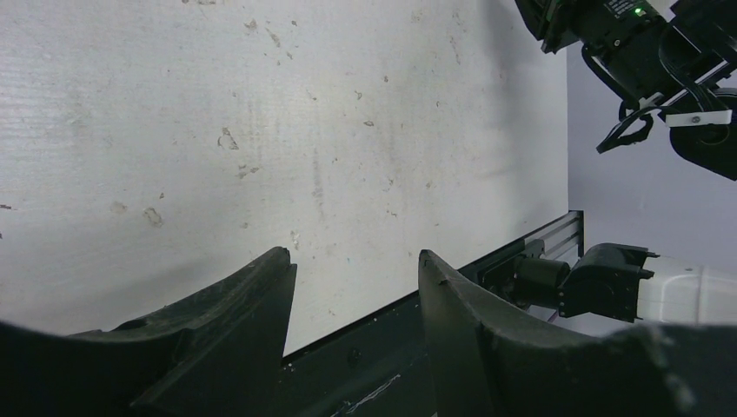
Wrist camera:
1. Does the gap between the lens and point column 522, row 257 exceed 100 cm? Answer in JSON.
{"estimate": false}
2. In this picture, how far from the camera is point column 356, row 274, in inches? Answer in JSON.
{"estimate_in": 11.9}
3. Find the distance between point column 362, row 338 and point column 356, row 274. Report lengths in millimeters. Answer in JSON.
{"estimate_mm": 54}
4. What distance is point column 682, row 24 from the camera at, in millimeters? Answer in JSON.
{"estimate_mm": 300}
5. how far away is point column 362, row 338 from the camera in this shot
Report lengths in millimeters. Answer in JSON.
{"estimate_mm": 309}
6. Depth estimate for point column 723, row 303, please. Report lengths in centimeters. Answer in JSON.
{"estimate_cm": 34.6}
